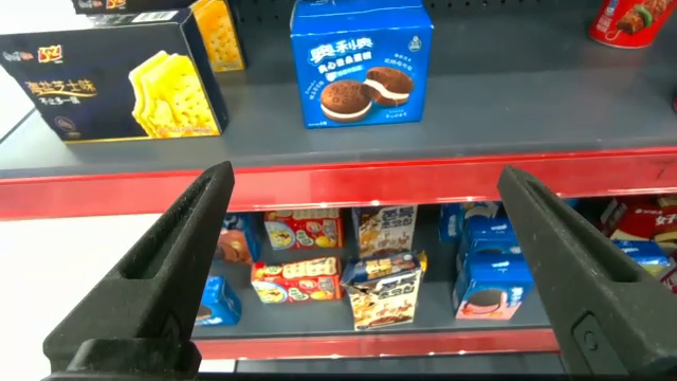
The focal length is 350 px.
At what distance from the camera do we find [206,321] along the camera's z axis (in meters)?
0.60

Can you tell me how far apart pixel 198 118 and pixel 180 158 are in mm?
39

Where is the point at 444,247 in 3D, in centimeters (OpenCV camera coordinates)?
(21.3, 10.5, 69.2)

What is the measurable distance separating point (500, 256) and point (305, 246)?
0.36 metres

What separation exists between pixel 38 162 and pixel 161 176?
4.53 inches

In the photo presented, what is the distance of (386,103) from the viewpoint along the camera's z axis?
30.6cm

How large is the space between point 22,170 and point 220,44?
0.725ft

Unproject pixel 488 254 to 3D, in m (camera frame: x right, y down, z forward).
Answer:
(0.236, 0.095, 0.543)

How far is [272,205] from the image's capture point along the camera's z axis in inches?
12.18

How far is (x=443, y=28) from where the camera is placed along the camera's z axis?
17.70 inches

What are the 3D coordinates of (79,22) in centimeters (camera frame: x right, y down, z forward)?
(-19.7, -13.1, 26.1)

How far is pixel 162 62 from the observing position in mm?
272

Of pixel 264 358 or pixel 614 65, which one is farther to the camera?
pixel 264 358

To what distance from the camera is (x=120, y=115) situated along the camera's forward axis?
0.30m

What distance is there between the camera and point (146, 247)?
0.09 m

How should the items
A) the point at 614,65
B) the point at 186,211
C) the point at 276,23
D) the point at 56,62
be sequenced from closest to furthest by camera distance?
the point at 186,211
the point at 56,62
the point at 614,65
the point at 276,23

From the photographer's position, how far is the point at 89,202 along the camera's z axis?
30.6 cm

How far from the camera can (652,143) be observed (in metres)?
0.29

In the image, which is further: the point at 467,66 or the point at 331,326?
the point at 331,326

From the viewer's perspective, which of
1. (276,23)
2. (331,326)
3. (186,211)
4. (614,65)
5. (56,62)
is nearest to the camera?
(186,211)

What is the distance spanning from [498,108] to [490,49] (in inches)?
4.81

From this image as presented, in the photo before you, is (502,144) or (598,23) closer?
(502,144)

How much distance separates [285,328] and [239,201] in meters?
0.38
